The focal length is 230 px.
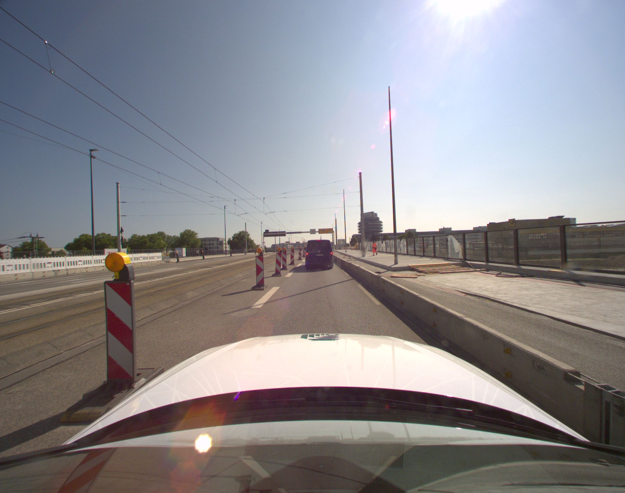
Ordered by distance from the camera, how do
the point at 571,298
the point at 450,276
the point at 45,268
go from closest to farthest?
1. the point at 571,298
2. the point at 450,276
3. the point at 45,268

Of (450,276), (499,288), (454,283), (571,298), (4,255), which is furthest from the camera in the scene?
(4,255)

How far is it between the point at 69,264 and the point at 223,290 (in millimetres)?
18909

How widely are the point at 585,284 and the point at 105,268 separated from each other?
3134 cm

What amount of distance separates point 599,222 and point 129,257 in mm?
33717

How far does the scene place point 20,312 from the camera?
17.7 ft

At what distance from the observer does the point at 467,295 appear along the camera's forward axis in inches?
288

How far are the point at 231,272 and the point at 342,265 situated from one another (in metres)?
7.69

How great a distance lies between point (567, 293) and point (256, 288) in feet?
31.6

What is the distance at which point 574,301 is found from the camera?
6.08m

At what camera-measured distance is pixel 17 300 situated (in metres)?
7.13

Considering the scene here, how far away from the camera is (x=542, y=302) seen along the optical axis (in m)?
6.21

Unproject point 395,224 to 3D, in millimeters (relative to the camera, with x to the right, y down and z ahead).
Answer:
(5323, -1359, 15941)

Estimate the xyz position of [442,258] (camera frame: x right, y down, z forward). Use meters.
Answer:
(9.65, 1.02, 18.02)

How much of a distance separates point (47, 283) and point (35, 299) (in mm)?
8704

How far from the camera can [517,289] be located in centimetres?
776

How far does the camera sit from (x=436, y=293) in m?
7.16

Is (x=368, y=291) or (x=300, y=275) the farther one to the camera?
(x=300, y=275)

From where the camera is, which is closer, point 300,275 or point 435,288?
point 435,288

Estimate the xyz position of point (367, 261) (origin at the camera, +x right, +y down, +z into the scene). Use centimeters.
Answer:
(459, 145, 2126)

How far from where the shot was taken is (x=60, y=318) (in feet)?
15.8

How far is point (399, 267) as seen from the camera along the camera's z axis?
1427 centimetres

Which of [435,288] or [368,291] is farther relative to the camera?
[435,288]
